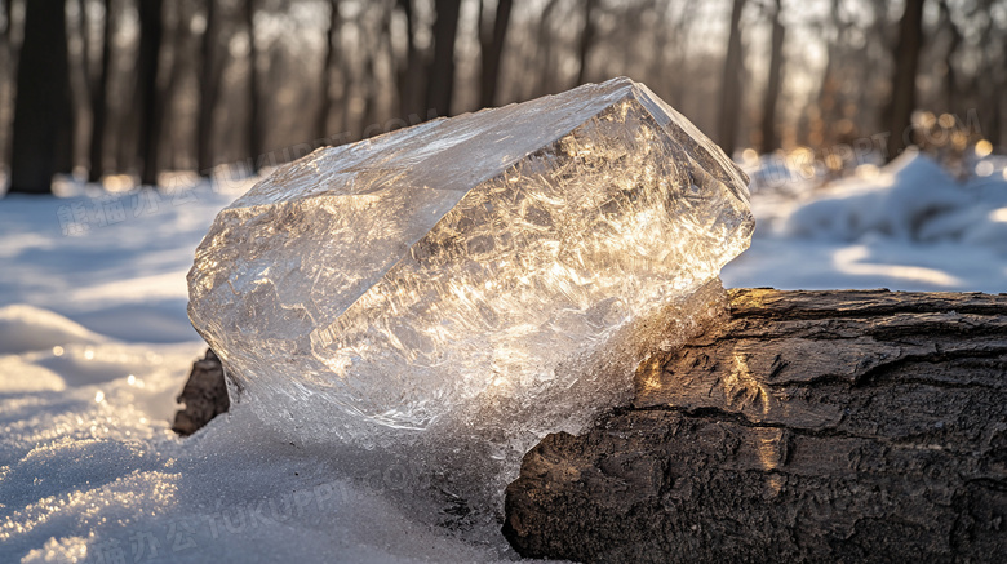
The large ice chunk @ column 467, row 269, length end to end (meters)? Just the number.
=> 0.4
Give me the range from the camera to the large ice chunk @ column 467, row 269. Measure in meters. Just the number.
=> 0.7
